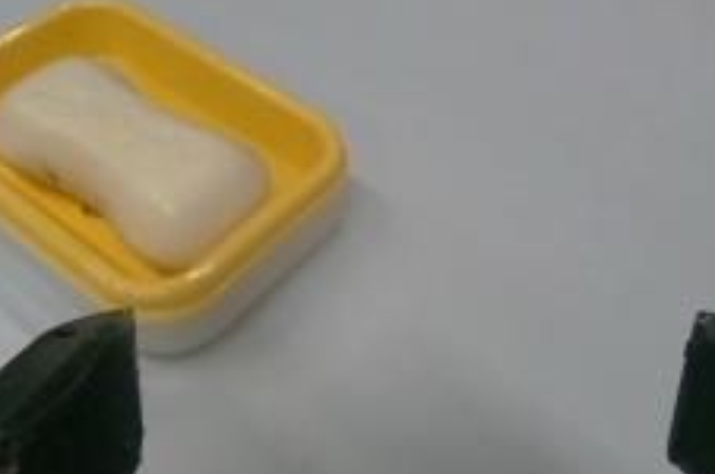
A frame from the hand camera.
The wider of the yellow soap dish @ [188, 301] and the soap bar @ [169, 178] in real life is the yellow soap dish.
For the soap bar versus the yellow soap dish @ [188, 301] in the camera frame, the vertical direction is up.
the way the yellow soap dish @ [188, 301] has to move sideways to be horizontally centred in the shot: right.
